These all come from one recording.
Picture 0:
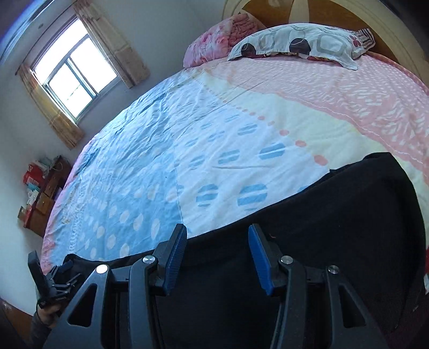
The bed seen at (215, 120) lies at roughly 314 mm from the camera.
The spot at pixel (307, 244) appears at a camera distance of 97 mm.
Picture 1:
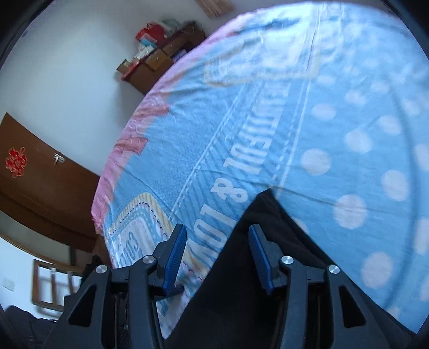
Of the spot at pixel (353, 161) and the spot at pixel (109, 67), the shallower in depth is the spot at pixel (353, 161).
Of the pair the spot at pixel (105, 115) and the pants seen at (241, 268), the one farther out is the spot at pixel (105, 115).
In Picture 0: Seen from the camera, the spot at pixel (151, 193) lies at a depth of 264 mm.
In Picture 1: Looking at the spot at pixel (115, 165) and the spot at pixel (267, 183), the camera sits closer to the spot at pixel (267, 183).
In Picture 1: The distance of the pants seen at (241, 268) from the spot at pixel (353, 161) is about 144 mm.
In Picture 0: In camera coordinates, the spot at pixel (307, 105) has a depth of 189 mm.
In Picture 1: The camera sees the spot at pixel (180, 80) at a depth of 422 mm.
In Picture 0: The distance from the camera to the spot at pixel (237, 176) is 176 mm.
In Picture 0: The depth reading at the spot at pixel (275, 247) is 85 mm.
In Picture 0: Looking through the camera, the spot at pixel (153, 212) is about 229 mm away.
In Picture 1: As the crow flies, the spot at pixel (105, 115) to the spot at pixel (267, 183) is 2144 mm.
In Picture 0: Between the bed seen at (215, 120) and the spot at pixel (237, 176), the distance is 183 mm.
